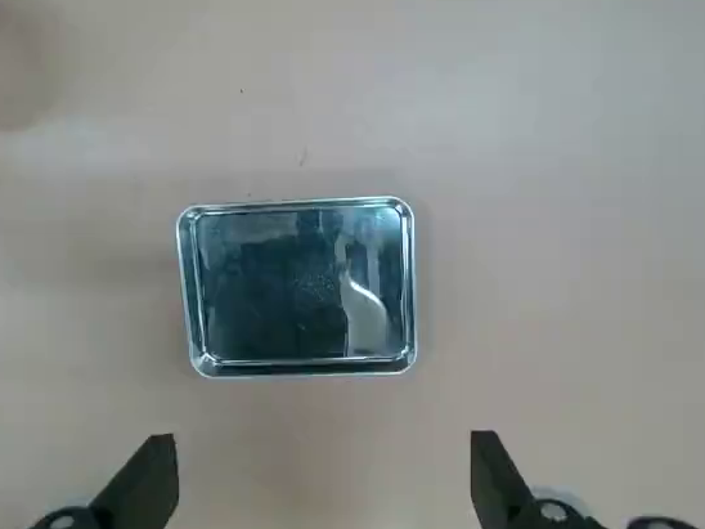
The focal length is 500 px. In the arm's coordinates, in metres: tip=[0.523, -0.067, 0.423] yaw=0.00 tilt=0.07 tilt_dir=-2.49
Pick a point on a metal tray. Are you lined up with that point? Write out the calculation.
Metal tray: at (297, 287)
Spot straight below the gripper: (371, 249)
Error right in the picture ≈ -0.085 m
Error up in the picture ≈ -0.044 m
Picture right, in the arm's axes = (cos(yaw), sin(yaw)) = (cos(0.00), sin(0.00)) = (1.000, 0.000)
Picture up, in the arm's axes = (-sin(yaw), cos(yaw)) = (0.000, 1.000)
Move = error right · picture right + error up · picture up = -0.085 · (1.000, 0.000) + (-0.044) · (0.000, 1.000) = (-0.085, -0.044) m
Goal = tip + move = (0.523, -0.067) + (-0.085, -0.044) = (0.438, -0.111) m
Length of the move = √((-0.085)² + (-0.044)²) = 0.096 m
Lined up (within 0.02 m)? 0.096 ≥ 0.02, so no
